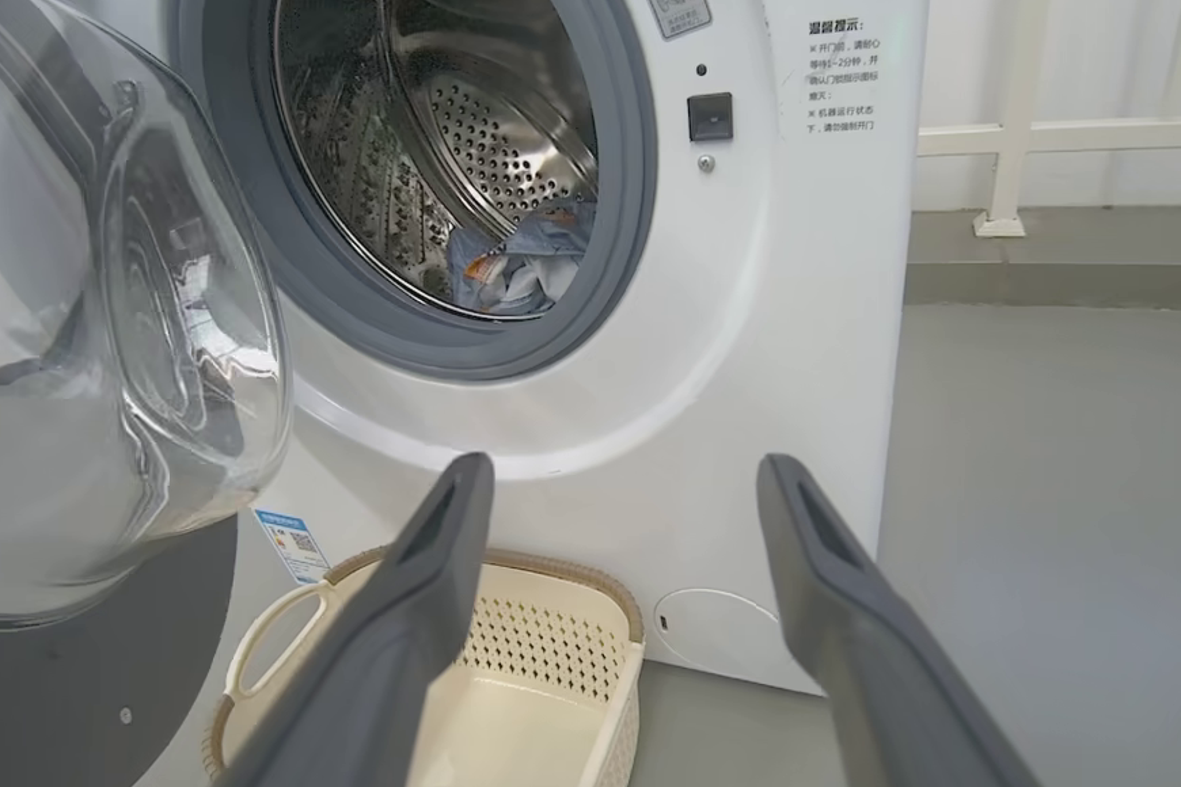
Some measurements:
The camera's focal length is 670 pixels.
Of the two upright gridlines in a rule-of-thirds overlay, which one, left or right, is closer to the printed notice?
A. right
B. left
A. right
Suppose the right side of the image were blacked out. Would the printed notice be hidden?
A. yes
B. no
A. yes
